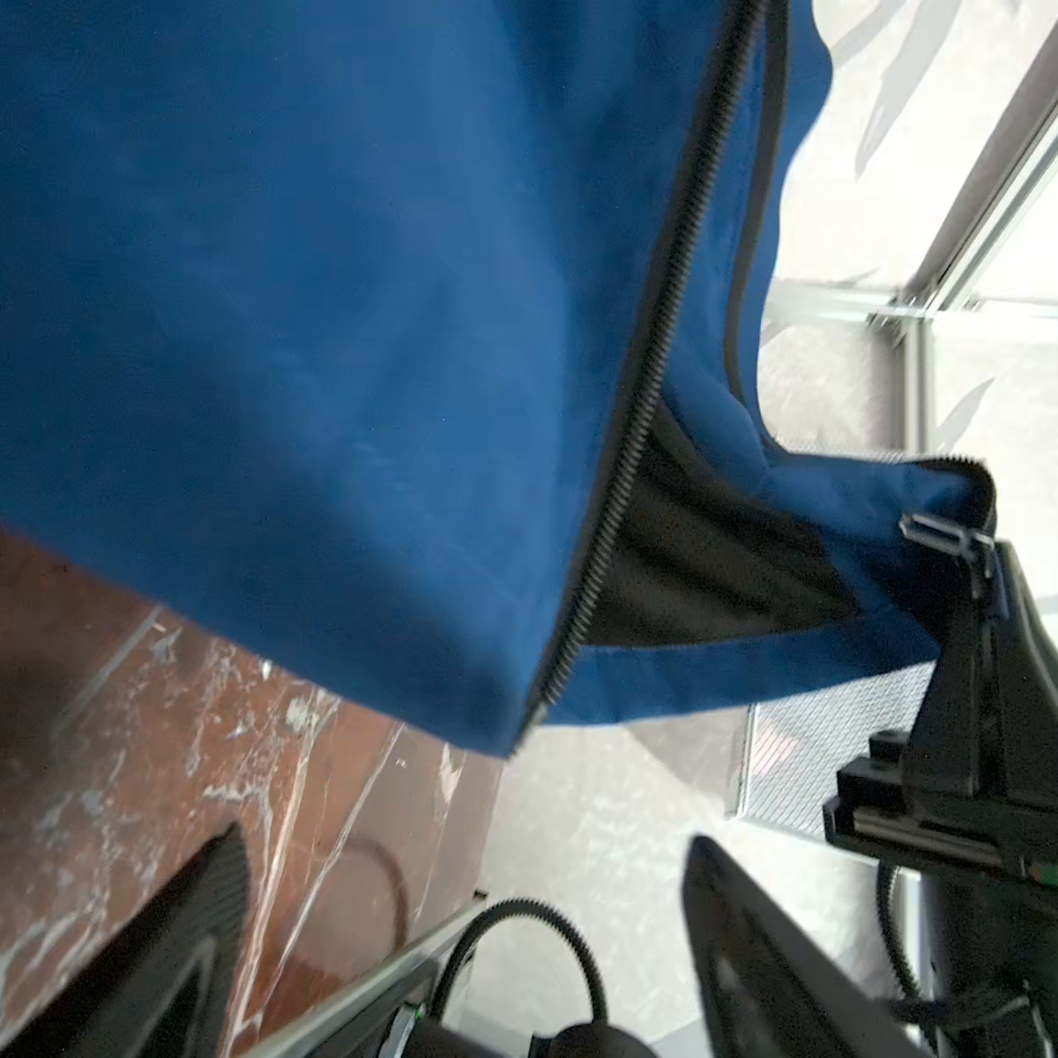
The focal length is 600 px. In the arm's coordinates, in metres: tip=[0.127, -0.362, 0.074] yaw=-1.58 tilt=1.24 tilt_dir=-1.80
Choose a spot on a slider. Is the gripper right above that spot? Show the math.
Slider: pixel (938, 535)
Where the gripper would land: (118, 742)
Error right in the image ≈ 0.156 m
Error up in the image ≈ -0.025 m, after correcting for the viewing angle (in raw pixels, the point is above the landing spot)
Image right, in the arm's axes = (cos(yaw), sin(yaw)) = (cos(-1.58), sin(-1.58)) = (-0.009, -1.000)
Image up, in the arm's axes = (-sin(yaw), cos(yaw)) = (1.000, -0.009)
Move = error right × image right + error up × image up = 0.156 × (-0.009, -1.000) + (-0.025) × (1.000, -0.009) = (-0.026, -0.156) m
Goal = tip + move = (0.127, -0.362) + (-0.026, -0.156) = (0.101, -0.518) m
Distance to move = √((-0.026)² + (-0.156)²) = 0.158 m
Lined up (within 0.02 m)? 0.158 ≥ 0.02, so no
